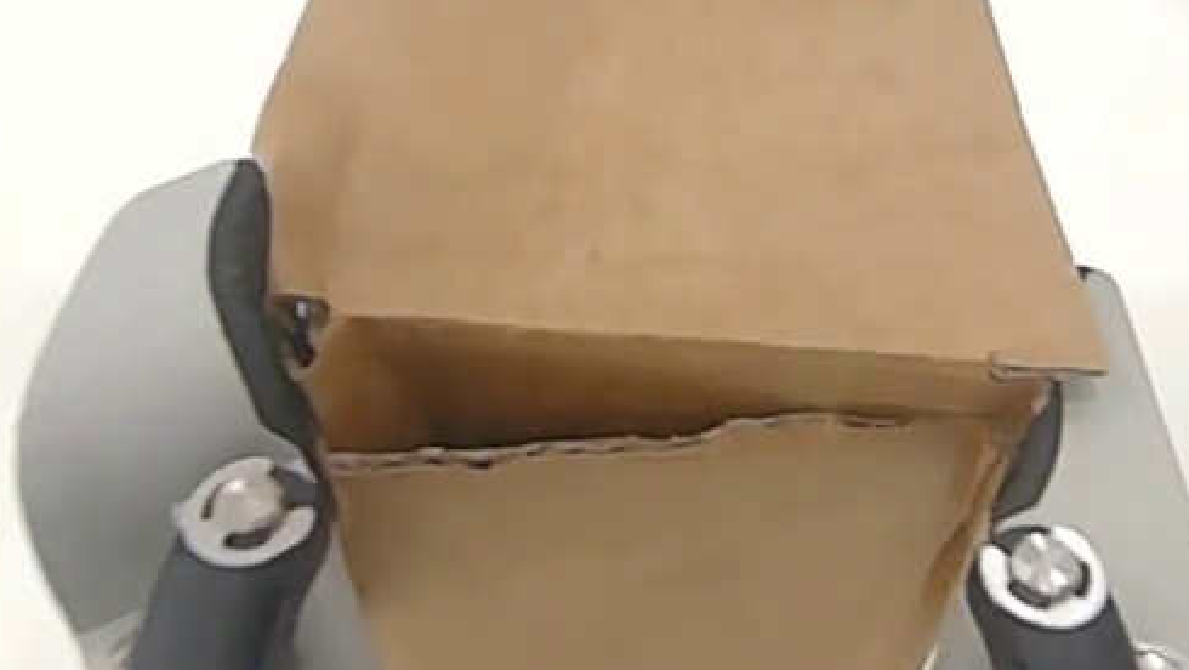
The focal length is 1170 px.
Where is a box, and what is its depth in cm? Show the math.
Pixel: (675, 273)
Opposite edges: (274, 286), (1084, 304)
Size in pixels = √((1084 − 274)² + (304 − 286)²) = 810 px
Real size ≈ 7.4 cm
Distance = focal length × real size ÷ size in pixels = 1170 × 7.4 ÷ 810 = 10.7 cm
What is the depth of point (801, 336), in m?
0.103
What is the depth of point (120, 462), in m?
0.087
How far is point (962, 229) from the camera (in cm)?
11.4
